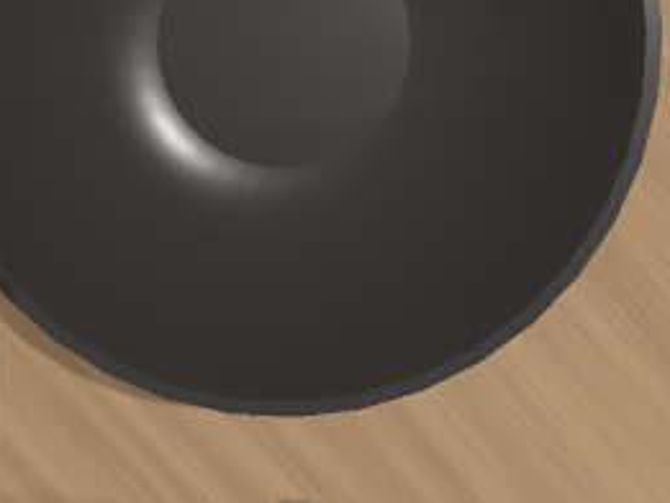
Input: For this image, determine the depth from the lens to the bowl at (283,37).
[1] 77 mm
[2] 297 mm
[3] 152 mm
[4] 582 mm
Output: [2]
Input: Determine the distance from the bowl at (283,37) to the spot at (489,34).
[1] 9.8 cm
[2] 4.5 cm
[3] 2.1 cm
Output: [2]
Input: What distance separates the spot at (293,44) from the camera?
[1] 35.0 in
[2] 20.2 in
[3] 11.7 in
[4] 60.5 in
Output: [3]
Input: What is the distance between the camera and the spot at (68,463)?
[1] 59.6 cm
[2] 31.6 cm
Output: [2]
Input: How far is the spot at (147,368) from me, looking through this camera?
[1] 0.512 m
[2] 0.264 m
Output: [2]
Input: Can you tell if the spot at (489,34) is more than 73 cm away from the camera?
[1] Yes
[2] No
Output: [2]
